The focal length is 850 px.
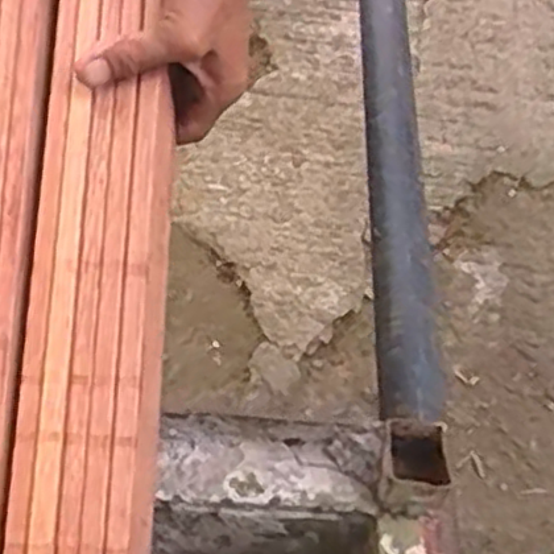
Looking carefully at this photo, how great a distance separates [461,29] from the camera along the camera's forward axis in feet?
3.948

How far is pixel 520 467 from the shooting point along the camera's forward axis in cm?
104.2

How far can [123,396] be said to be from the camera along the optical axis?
41.3 cm

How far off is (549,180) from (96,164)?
83.2cm

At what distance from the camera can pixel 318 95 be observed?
115.5 centimetres

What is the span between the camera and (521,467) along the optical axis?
1.042 metres

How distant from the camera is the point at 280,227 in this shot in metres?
1.101

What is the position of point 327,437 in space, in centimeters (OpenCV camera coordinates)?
(2.9, 9.3, 49.9)

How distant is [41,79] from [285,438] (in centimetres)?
24.7

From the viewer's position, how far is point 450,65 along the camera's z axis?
1.180 meters

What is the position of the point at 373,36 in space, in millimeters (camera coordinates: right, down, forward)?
(86, -215, 750)

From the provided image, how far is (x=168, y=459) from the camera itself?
500mm

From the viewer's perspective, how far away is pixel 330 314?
1081 millimetres

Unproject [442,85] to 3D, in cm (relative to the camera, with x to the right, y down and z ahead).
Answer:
(22.8, -26.6, 117.0)

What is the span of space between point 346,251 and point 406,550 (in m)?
0.635
